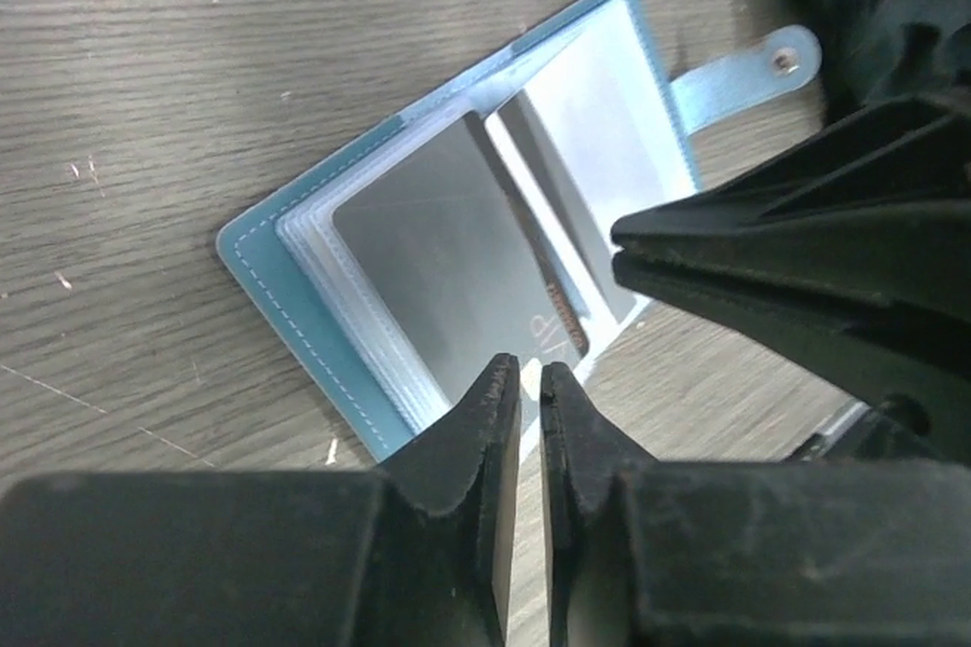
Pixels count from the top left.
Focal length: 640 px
Operator: Left or right: where is the grey credit card located at (461, 271) relative to the jaws?
Robot: left
Operator: tcp to the grey credit card located at (461, 271) along the approach axis, how far
Give it in cm. Number only.
Robot: 2.9
